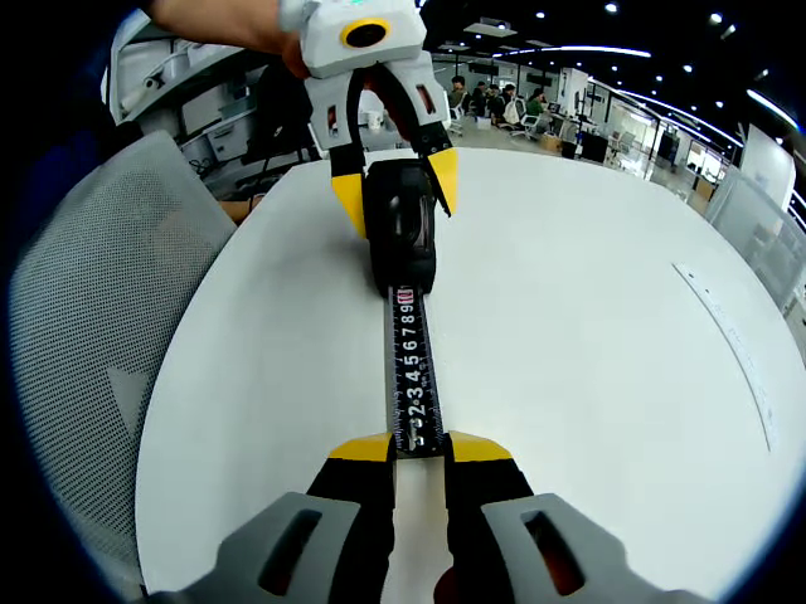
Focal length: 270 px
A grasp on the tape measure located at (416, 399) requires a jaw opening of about 2 centimeters.
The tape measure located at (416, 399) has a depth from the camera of 12 centimeters.
